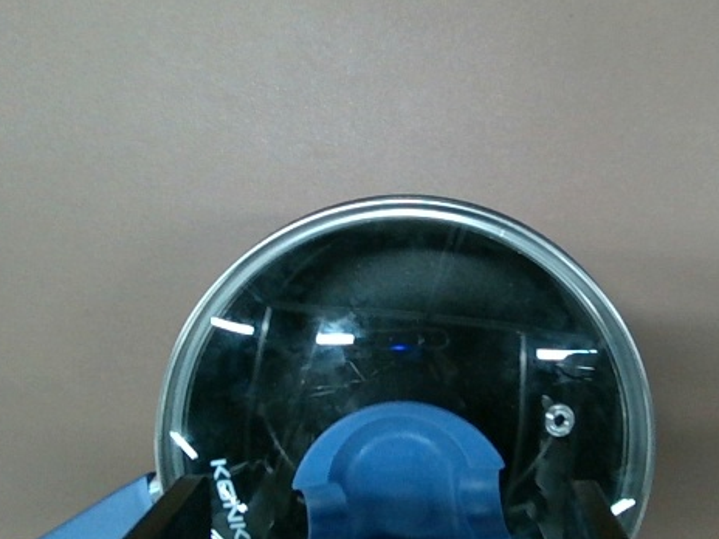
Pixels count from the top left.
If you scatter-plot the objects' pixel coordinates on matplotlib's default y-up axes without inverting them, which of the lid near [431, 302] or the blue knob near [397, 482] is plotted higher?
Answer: the blue knob
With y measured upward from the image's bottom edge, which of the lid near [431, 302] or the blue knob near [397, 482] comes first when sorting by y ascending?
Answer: the blue knob
